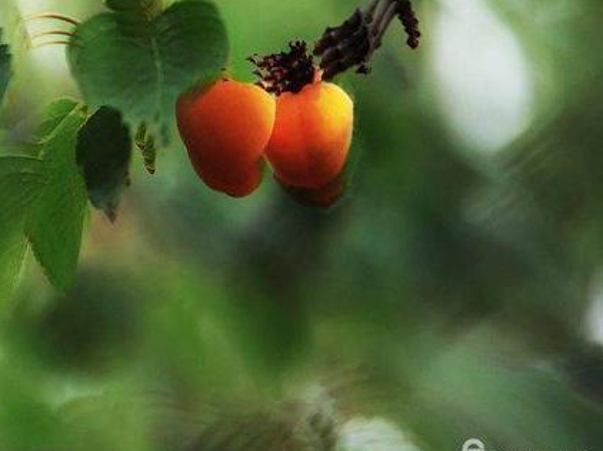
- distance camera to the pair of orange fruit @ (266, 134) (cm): 67
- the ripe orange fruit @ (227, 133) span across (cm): 3
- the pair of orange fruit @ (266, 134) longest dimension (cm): 6
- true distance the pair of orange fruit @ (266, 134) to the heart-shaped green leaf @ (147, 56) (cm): 10
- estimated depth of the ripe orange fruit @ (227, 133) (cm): 66
